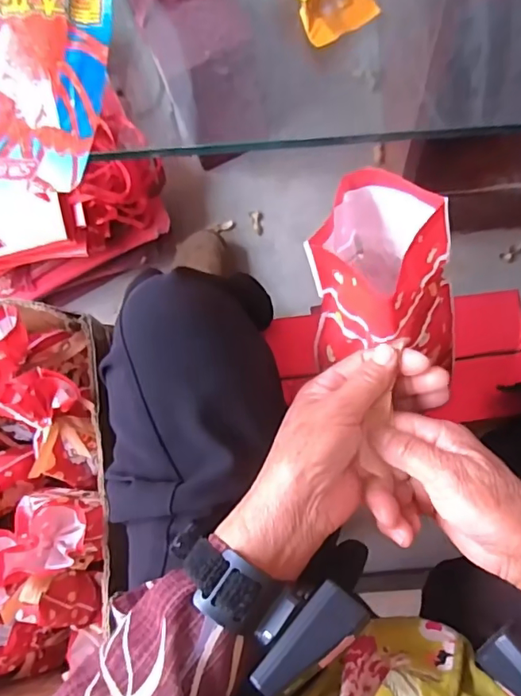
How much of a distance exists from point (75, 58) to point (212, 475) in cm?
26.2

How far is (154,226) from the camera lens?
801 millimetres

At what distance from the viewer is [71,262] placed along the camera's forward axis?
0.82 meters

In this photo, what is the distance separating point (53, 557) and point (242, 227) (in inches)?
21.90

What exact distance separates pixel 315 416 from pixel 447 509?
9.2 centimetres

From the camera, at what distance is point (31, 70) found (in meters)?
0.36

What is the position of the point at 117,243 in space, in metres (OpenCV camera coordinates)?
(-0.197, -0.136, 0.787)

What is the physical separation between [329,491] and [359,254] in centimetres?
18.6

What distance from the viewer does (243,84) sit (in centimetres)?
80.5

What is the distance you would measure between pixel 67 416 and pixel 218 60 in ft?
1.76

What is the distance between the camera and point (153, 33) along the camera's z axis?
2.452 feet

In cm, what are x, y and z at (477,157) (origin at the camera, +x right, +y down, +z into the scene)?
(27.3, -22.8, 67.3)

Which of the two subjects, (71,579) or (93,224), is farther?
(93,224)

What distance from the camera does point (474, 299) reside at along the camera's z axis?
0.52 metres

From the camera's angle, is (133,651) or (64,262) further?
(64,262)

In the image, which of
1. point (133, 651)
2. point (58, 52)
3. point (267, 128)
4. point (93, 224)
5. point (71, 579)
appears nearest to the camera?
point (133, 651)

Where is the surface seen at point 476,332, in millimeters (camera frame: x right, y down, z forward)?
(213, -11, 503)

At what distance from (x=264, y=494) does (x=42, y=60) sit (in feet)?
0.96

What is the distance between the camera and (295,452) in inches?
11.21

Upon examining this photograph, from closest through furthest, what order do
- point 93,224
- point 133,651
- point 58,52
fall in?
point 133,651 < point 58,52 < point 93,224

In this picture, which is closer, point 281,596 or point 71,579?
point 281,596

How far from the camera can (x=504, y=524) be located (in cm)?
25.5

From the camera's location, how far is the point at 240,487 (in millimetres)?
295
